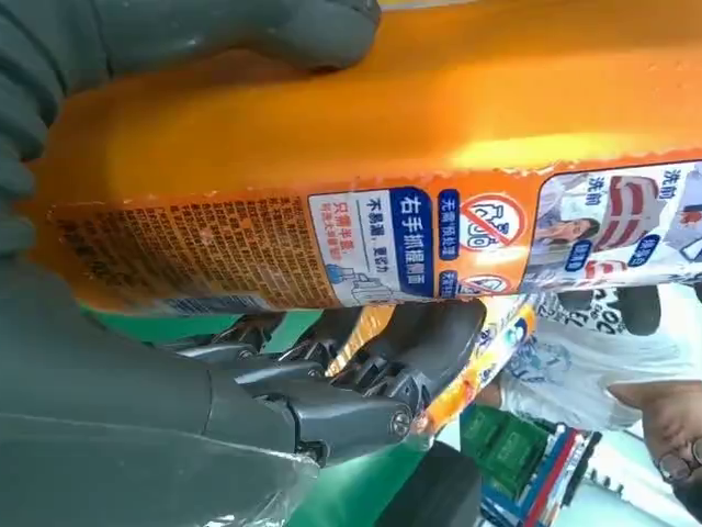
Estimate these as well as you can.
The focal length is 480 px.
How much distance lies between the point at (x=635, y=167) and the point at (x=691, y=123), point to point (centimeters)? 1.2 cm
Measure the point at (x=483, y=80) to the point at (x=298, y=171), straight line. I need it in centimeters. 3.9 cm
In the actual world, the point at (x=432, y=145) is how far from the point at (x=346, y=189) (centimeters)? 1.8 cm
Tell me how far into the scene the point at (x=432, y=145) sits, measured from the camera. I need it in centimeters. 8.9 cm
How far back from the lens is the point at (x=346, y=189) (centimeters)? 9.3 cm
